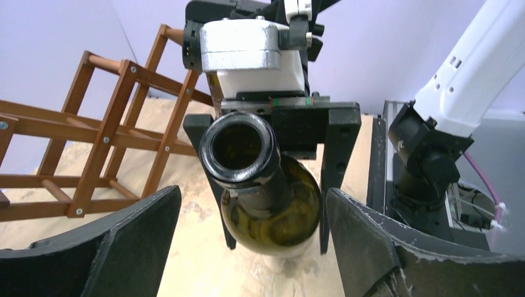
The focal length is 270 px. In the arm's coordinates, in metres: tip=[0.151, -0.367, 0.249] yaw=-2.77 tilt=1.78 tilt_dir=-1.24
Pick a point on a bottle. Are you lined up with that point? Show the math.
Bottle: pixel (269, 213)
Going straight down, the gripper lands at: (264, 242)
Offset right in the image ≈ 0.006 m
Offset up in the image ≈ 0.003 m
Image right, in the arm's axes = (cos(yaw), sin(yaw)) = (cos(-2.77), sin(-2.77)) = (-0.932, -0.363)
Image up, in the arm's axes = (-sin(yaw), cos(yaw)) = (0.363, -0.932)
Move = offset right × image right + offset up × image up = 0.006 × (-0.932, -0.363) + 0.003 × (0.363, -0.932) = (-0.005, -0.005) m
Target = tip + move = (0.151, -0.367) + (-0.005, -0.005) = (0.146, -0.372) m
Distance to move = √((-0.005)² + (-0.005)²) = 0.007 m
Lined up (within 0.02 m)? 0.007 < 0.02, so yes
